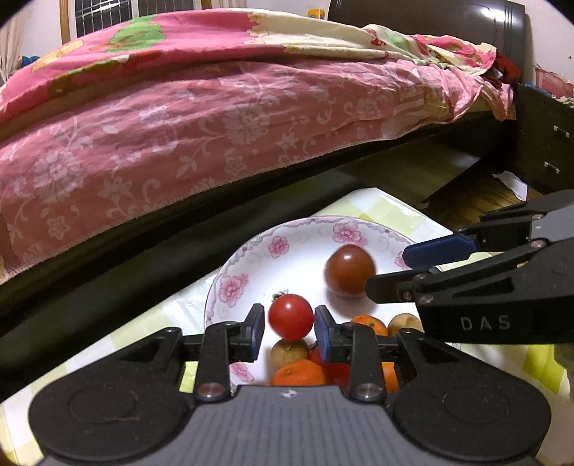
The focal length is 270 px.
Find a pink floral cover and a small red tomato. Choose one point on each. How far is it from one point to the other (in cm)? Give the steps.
Pink floral cover: pixel (124, 154), depth ≈ 16.4 cm
Small red tomato: pixel (290, 313), depth ≈ 14.5 cm
Difference in the image plane ≈ 16.3 cm
Depth difference = 16.4 − 14.5 = 1.9 cm
Distance = √(difference in the image plane² + depth difference²) = √(16.3² + 1.9²) = 16.4 cm
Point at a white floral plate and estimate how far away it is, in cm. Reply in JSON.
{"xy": [286, 257], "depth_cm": 23.4}
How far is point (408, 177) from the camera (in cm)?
40.3
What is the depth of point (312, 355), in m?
0.155
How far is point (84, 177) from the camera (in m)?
0.149
